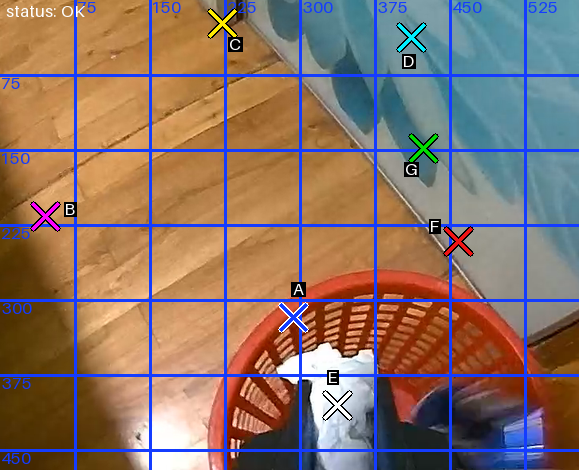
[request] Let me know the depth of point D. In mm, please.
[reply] 488 mm
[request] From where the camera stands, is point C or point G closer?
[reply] point G
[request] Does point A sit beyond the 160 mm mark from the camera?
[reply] yes
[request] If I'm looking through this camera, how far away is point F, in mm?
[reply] 617 mm
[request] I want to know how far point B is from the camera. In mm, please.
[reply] 691 mm
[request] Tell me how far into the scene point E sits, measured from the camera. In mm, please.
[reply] 104 mm
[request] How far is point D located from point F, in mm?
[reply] 275 mm
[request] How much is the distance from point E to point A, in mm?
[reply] 278 mm
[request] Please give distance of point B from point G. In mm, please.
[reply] 558 mm
